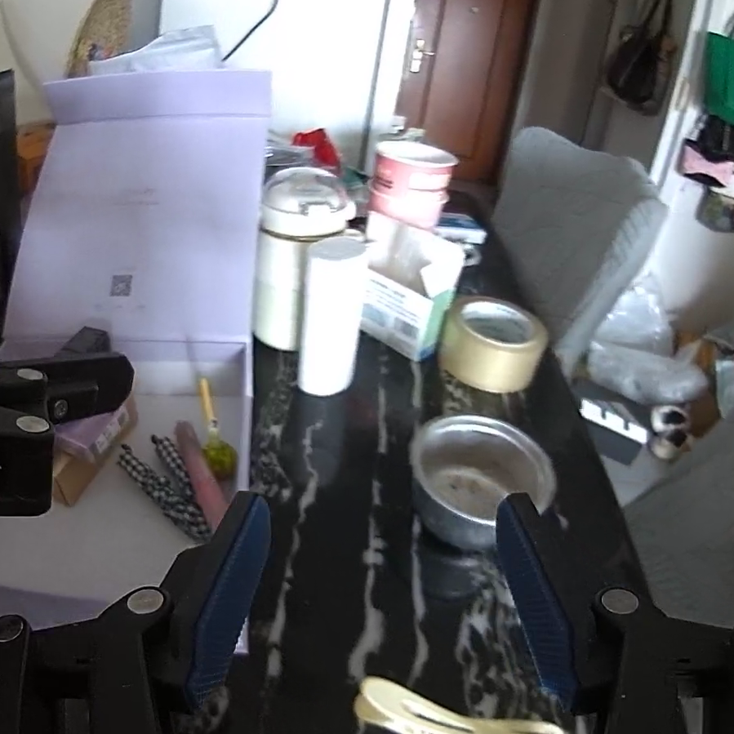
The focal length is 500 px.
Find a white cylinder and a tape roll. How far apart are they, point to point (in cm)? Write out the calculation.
White cylinder: at (336, 262), depth: about 36.2 cm
Tape roll: at (491, 347), depth: about 45.1 cm
Difference across the image: about 14.5 cm
Depth difference = 45.1 - 36.2 = 8.9 cm
Straight-line distance = sqrt(difference across the image^2 + depth difference^2) = sqrt(14.5^2 + 8.9^2) = 17.0 cm
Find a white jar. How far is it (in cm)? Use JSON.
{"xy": [304, 203], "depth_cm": 38.4}
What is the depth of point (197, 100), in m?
0.391
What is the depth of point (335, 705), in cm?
23.0
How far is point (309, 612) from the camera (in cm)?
27.5
